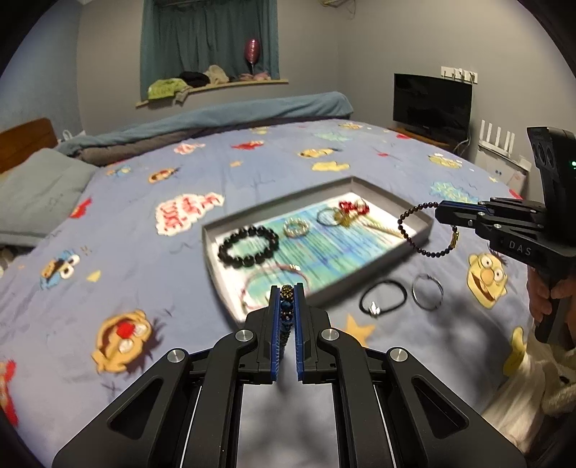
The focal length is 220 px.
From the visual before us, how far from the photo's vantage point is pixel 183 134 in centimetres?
97.4

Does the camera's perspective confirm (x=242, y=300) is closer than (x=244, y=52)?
Yes

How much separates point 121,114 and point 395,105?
2.56 meters

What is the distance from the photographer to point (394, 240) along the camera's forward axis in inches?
11.84

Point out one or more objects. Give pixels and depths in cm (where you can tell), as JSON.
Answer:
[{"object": "pale beaded ring bracelet", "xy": [296, 227]}, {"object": "shallow grey tray", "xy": [277, 201], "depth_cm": 36.2}, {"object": "red cord bracelet", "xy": [266, 277]}, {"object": "silver charm", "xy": [384, 297], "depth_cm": 22.9}, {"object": "black bead bracelet", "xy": [248, 248]}, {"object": "TV", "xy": [432, 101], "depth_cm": 113.8}]

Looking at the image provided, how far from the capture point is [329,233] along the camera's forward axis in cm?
33.1

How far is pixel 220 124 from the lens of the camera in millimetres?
1046

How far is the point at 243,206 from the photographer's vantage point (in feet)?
1.36

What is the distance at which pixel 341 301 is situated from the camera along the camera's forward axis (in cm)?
23.0

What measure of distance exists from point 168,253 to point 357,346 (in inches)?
12.57

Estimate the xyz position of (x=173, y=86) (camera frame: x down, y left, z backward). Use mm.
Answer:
(-1451, 1096, -1550)

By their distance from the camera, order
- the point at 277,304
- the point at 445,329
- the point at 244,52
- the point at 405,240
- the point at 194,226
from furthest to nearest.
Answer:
the point at 244,52 → the point at 194,226 → the point at 405,240 → the point at 445,329 → the point at 277,304

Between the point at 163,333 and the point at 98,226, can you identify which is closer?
the point at 163,333

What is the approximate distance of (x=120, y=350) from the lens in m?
0.17

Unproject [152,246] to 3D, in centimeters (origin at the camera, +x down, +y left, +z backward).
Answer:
(1.4, 22.9, -32.4)

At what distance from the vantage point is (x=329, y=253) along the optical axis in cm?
29.5

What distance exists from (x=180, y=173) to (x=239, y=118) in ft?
2.17

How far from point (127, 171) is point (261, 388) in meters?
0.87
